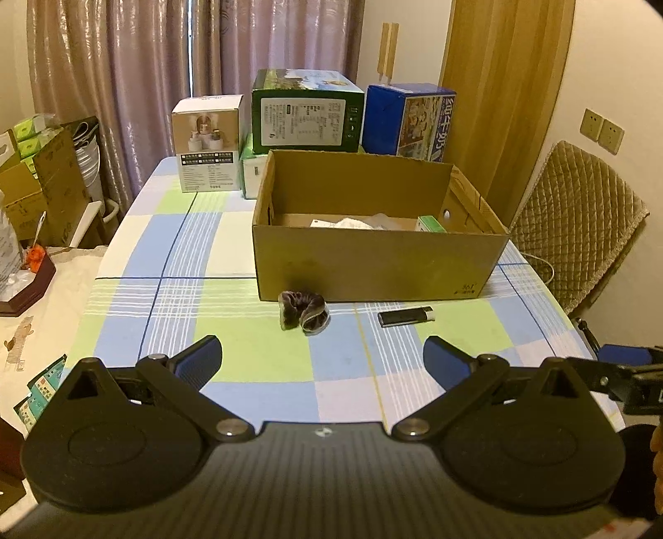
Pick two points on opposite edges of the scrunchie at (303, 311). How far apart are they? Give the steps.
Physical size ≈ 5.5 cm
Edges: (304, 290), (304, 333)
Size in pixels = 333 - 290 = 43 px
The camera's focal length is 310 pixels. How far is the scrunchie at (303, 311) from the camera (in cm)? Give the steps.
Distance from the camera = focal length * physical size / size in pixels = 310 * 5.5 / 43 = 39.7 cm
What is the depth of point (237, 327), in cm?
38.5
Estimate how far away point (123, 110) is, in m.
1.201
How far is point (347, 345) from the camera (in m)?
0.379
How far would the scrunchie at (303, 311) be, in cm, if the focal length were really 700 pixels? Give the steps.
Distance from the camera = focal length * physical size / size in pixels = 700 * 5.5 / 43 = 89.5 cm
